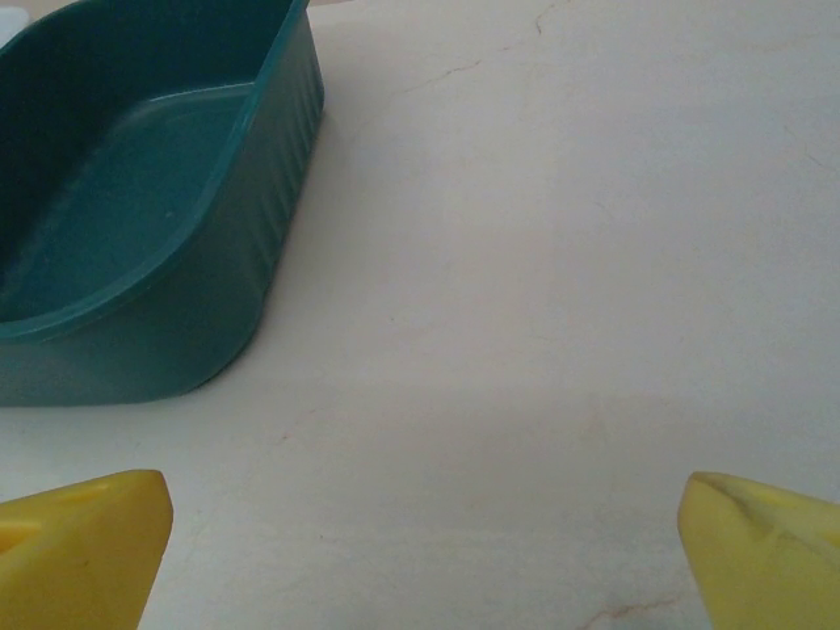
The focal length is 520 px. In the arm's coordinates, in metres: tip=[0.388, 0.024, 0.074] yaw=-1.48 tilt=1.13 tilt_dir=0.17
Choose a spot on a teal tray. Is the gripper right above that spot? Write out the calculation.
Teal tray: at (159, 118)
Where the gripper would land: (458, 572)
Offset right in the image ≈ -0.175 m
Offset up in the image ≈ 0.258 m
Image right, in the arm's axes = (cos(yaw), sin(yaw)) = (cos(-1.48), sin(-1.48)) = (0.091, -0.996)
Image up, in the arm's axes = (-sin(yaw), cos(yaw)) = (0.996, 0.091)
Move = offset right · image right + offset up · image up = -0.175 · (0.091, -0.996) + 0.258 · (0.996, 0.091) = (0.241, 0.198) m
Target = tip + move = (0.388, 0.024) + (0.241, 0.198) = (0.629, 0.222) m
Length of the move = √(0.241² + 0.198²) = 0.312 m
Lined up (within 0.02 m)? 0.312 ≥ 0.02, so no
